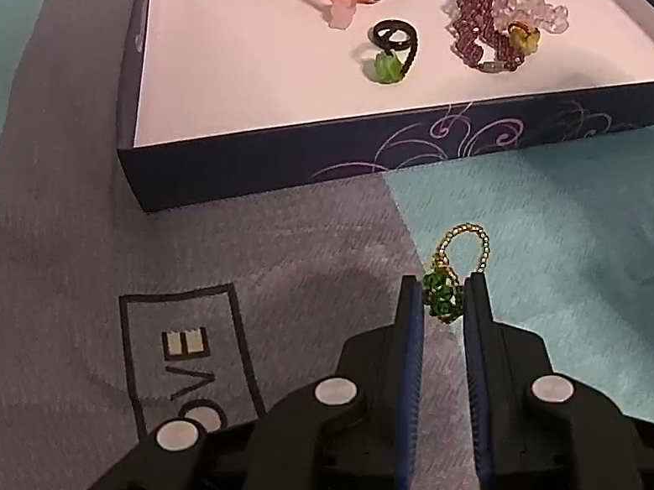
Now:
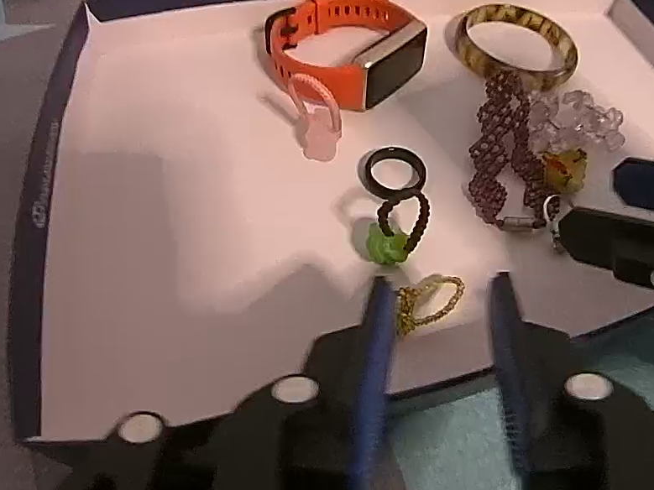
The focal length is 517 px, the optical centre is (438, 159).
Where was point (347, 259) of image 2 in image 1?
[361, 81]
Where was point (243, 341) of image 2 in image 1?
[285, 124]
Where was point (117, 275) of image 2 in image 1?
[190, 93]
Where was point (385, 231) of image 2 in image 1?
[388, 53]
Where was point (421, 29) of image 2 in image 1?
out of view
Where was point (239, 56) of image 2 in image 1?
out of view
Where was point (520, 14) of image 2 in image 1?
out of view
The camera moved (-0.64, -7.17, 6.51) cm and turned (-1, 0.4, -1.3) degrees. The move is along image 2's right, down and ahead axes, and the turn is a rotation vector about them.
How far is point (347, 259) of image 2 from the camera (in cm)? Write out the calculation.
Match in image 1: (361, 81)
Lens distortion: small
With the camera's turn undone = (361, 81) rotated by (1, -0.4, 1.3) degrees = (359, 70)
Parallax in y = 70 − 259 = -189 px
Pixels from centre = 70 − 159 = -89 px
Depth = (focal length × move down − pixels from centre × move ahead) ÷ parallax = (517 × (-7.17) − (-89) × 6.51) ÷ (-189) = (-3706.89 − (-579.39)) ÷ (-189) = -3127.5 ÷ (-189) = 16.5 cm
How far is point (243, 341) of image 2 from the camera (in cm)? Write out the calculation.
Match in image 1: (285, 124)
Lens distortion: too large to triangulate
Estimated depth ≈ 13.5 cm
